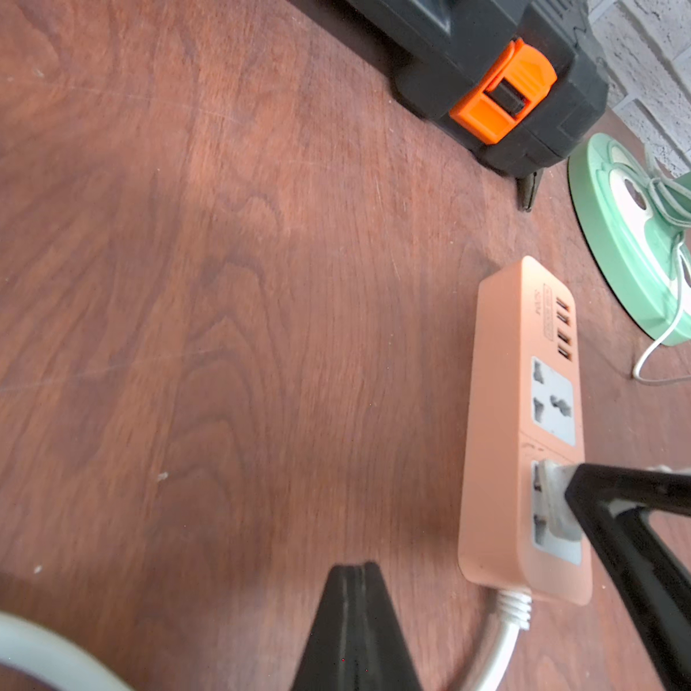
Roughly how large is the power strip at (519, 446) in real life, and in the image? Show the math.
True size ≈ 14.2 cm
Edge pixels: (511, 265), (526, 591)
Size in pixels = √((526 - 511)² + (591 - 265)²) = 326 px
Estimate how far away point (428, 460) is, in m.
0.168
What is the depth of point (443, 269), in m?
0.211
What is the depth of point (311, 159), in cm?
18.0
